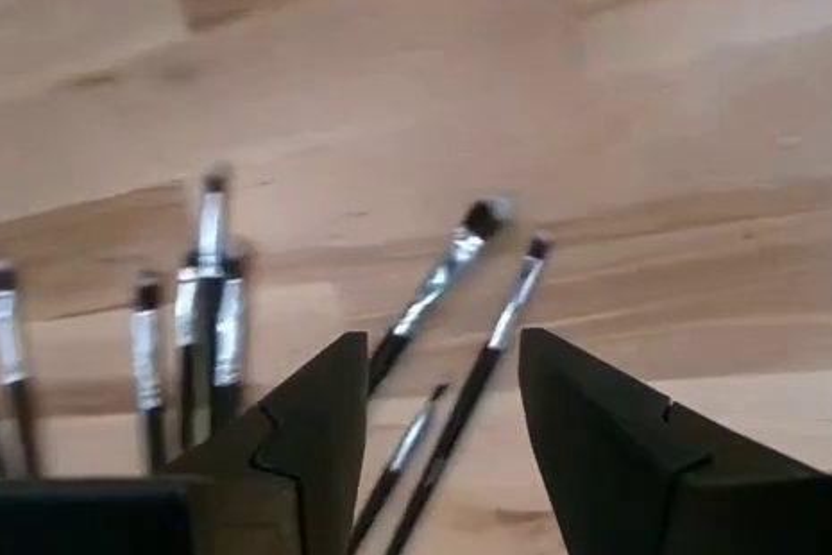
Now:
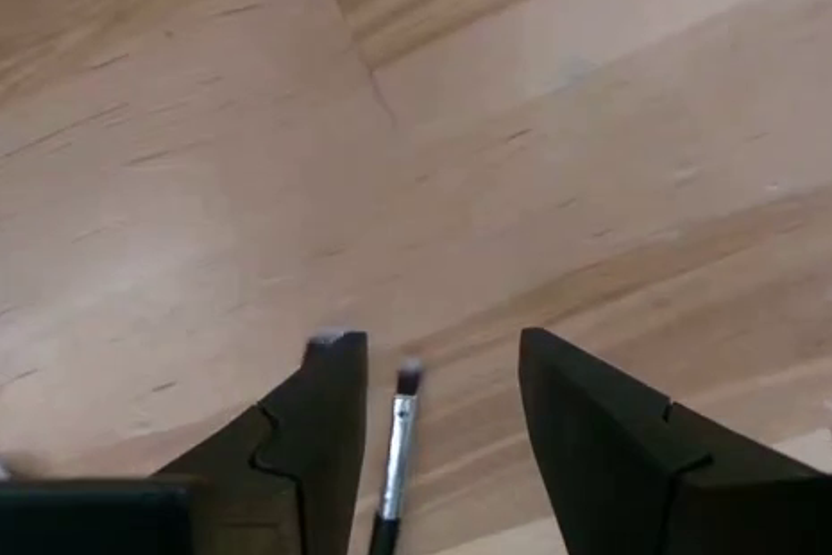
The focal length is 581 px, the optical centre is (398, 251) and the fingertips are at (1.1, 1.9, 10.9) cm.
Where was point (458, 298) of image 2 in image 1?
[594, 195]
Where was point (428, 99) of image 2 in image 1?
[612, 46]
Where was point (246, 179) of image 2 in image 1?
[461, 76]
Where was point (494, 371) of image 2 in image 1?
[610, 259]
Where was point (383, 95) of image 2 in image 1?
[580, 37]
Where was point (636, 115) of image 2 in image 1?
[763, 88]
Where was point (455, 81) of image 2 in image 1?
[635, 37]
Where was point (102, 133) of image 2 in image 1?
[372, 24]
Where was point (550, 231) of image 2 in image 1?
[676, 161]
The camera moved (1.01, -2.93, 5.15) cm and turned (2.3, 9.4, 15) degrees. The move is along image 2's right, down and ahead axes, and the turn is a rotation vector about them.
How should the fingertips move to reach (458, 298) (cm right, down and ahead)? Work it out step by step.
In image 1: (594, 195)
Lens distortion: small
Corrected for the turn = (594, 195) rotated by (-2.3, -9.4, -15) degrees = (476, 185)
Disparity in y = 185 - 298 = -113 px
Pixels from centre = 185 - 251 = -66 px
Depth = (focal length * move down - pixels from centre * move ahead) / disparity = (581 * (-2.93) - (-66) * 5.15) / (-113) = (-1702.33 - (-339.9)) / (-113) = -1362.43 / (-113) = 12.1 cm
Right of the camera = (x - centre x) * depth / focal length = (458 - 398) * 12.1 / 581 = 1.2 cm
Down from the camera = (y - centre y) * depth / focal length = (298 - 251) * 12.1 / 581 = 1.0 cm
From the fingertips = (right, down, depth) - fingertips = (1.2, 1.0, 12.1) - (1.1, 1.9, 10.9) = (0.1, -0.9, 1.2) cm
Between the fingers? maybe
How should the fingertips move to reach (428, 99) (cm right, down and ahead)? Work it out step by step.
In image 1: (612, 46)
Lens distortion: small
Corrected for the turn = (612, 46) rotated by (-2.3, -9.4, -15) degrees = (455, 45)
Disparity in y = 45 - 99 = -54 px
Pixels from centre = 45 - 251 = -206 px
Depth = (focal length * move down - pixels from centre * move ahead) / disparity = (581 * (-2.93) - (-206) * 5.15) / (-54) = (-1702.33 - (-1060.9)) / (-54) = -641.43 / (-54) = 11.9 cm
Right of the camera = (x - centre x) * depth / focal length = (428 - 398) * 11.9 / 581 = 0.6 cm
Down from the camera = (y - centre y) * depth / focal length = (99 - 251) * 11.9 / 581 = -3.1 cm
From the fingertips = (right, down, depth) - fingertips = (0.6, -3.1, 11.9) - (1.1, 1.9, 10.9) = (-0.5, -5.0, 1.0) cm
Between the fingers? no
